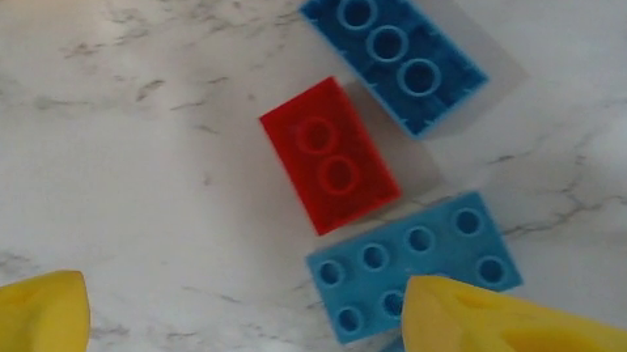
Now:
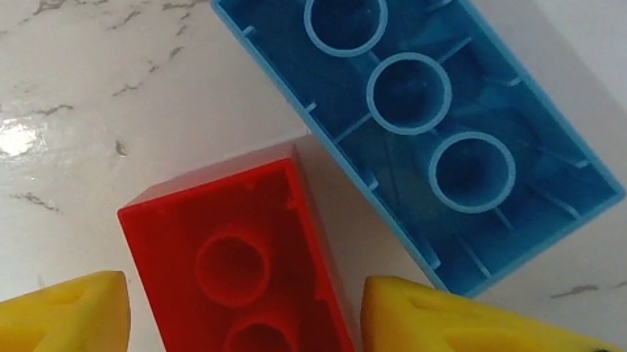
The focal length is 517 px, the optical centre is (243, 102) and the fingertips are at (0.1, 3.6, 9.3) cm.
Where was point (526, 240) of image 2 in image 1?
[448, 106]
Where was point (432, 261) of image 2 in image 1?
[403, 118]
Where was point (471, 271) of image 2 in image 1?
[422, 123]
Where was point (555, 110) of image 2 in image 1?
[453, 44]
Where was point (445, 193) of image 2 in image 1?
[409, 88]
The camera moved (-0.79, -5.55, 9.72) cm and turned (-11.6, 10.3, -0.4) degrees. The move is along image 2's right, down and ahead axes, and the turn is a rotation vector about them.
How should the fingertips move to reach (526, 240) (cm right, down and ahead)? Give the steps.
In image 1: (448, 106)
Lens distortion: small
Corrected for the turn = (448, 106) rotated by (11.6, -10.3, 0.4) degrees = (349, 3)
Disparity in y = 3 - 240 = -237 px
Pixels from centre = 3 - 102 = -99 px
Depth = (focal length · move down - pixels from centre · move ahead) / disparity = (517 · (-5.55) - (-99) · 9.72) / (-237) = (-2869.35 - (-962.28)) / (-237) = -1907.07 / (-237) = 8.0 cm
Right of the camera = (x - centre x) · depth / focal length = (526 - 243) · 8.0 / 517 = 4.4 cm
Down from the camera = (y - centre y) · depth / focal length = (240 - 102) · 8.0 / 517 = 2.1 cm
From the fingertips = (right, down, depth) - fingertips = (4.4, 2.1, 8.0) - (0.1, 3.6, 9.3) = (4.3, -1.5, -1.3) cm
Would closing now pinch that exact spot? no
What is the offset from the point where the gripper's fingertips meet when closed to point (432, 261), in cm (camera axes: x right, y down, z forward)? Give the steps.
In image 1: (403, 118)
Lens distortion: small
Corrected for the turn = (403, 118) rotated by (11.6, -10.3, 0.4) degrees = (307, 14)
Disparity in y = 14 - 261 = -247 px
Pixels from centre = 14 - 102 = -88 px
Depth = (focal length · move down - pixels from centre · move ahead) / disparity = (517 · (-5.55) - (-88) · 9.72) / (-247) = (-2869.35 - (-855.36)) / (-247) = -2013.99 / (-247) = 8.2 cm
Right of the camera = (x - centre x) · depth / focal length = (432 - 243) · 8.2 / 517 = 3.0 cm
Down from the camera = (y - centre y) · depth / focal length = (261 - 102) · 8.2 / 517 = 2.5 cm
From the fingertips = (right, down, depth) - fingertips = (3.0, 2.5, 8.2) - (0.1, 3.6, 9.3) = (2.9, -1.1, -1.1) cm
Would closing now pinch that exact spot? maybe
